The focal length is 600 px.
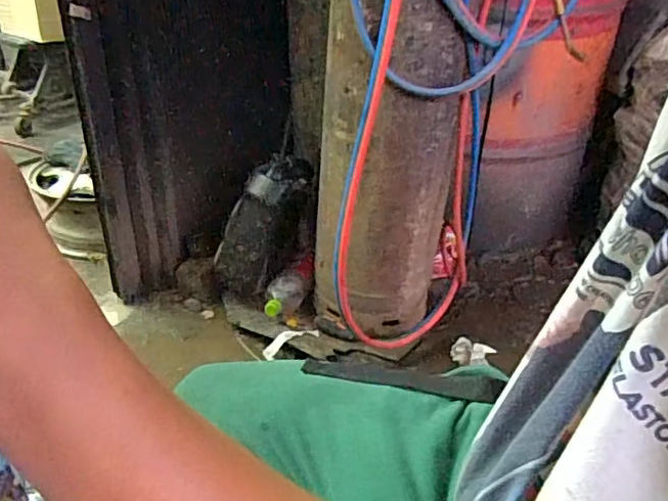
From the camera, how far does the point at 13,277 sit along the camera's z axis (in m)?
0.162

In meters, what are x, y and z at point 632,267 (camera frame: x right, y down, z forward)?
(0.134, 0.008, 0.282)

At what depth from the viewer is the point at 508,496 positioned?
1.178ft

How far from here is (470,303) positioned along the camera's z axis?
4.503ft

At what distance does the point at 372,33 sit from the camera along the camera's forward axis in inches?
38.42

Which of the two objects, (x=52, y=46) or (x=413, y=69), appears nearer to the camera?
(x=413, y=69)

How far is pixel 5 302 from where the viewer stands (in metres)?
0.158

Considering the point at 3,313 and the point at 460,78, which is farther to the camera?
the point at 460,78

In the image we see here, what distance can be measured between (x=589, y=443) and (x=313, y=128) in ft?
3.960

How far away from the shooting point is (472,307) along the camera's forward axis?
1365mm

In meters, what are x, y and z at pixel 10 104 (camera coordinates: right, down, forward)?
(-1.286, -0.576, 2.311)

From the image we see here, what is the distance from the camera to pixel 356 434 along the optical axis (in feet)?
1.789

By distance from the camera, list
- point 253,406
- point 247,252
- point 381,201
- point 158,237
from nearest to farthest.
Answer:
1. point 253,406
2. point 381,201
3. point 247,252
4. point 158,237

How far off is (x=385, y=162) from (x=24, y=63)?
1.804m

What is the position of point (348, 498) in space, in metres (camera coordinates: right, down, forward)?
(0.011, 0.217, 0.509)

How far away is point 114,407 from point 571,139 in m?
1.472

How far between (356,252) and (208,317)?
0.374 m

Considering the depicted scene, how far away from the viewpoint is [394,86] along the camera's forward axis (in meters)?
0.976

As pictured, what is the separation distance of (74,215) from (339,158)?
0.740 m

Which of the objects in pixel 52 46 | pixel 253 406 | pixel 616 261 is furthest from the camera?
pixel 52 46

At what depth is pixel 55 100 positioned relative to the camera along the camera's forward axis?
88.76 inches

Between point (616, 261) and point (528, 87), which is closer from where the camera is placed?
point (616, 261)

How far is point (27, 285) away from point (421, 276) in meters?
1.088
